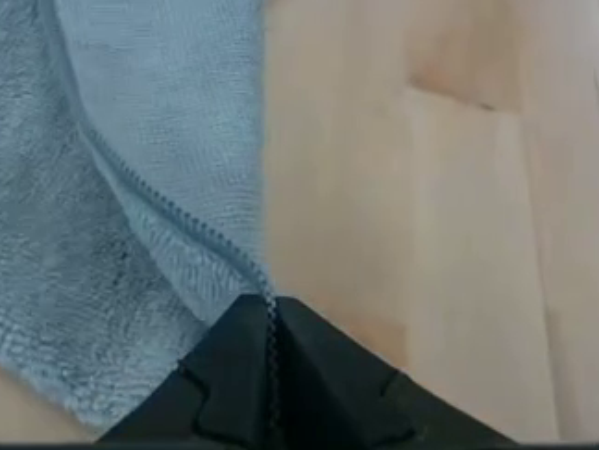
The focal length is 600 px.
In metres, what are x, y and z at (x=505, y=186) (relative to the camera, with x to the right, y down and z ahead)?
(0.071, -0.014, 0.222)

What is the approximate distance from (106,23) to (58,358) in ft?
0.372

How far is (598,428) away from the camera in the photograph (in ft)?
0.617

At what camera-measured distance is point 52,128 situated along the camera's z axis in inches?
6.97

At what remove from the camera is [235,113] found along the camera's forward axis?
19.5cm

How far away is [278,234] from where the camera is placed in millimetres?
189

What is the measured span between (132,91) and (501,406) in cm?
14.7

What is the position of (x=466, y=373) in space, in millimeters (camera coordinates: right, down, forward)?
(48, 43, 185)

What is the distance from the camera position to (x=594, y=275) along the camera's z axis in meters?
0.214

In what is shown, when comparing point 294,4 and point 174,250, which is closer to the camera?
point 174,250

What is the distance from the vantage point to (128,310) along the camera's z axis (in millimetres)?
159

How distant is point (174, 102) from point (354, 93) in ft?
0.229

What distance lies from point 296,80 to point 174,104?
5.2cm

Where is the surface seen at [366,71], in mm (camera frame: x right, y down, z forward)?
(25, -58, 232)

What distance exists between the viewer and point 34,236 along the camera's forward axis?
0.161m

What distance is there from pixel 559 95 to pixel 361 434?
8.84 inches

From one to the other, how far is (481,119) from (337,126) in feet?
0.190

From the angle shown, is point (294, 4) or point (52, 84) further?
point (294, 4)

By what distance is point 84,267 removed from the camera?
0.527 feet

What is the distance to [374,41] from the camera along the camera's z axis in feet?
0.788
